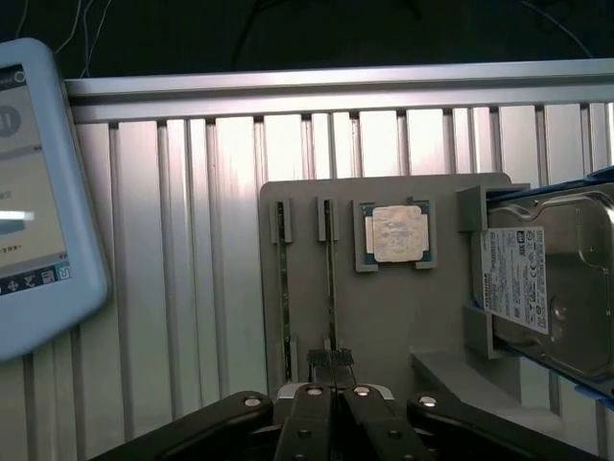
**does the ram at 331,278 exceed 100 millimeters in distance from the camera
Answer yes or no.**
Yes.

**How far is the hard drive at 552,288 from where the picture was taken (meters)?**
0.207 meters.

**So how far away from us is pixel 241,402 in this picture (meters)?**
0.098 meters.

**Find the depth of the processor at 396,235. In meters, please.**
0.293 meters.

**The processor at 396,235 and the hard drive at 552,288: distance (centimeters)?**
11.2 centimeters.

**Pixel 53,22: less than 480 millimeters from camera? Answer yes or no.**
No.

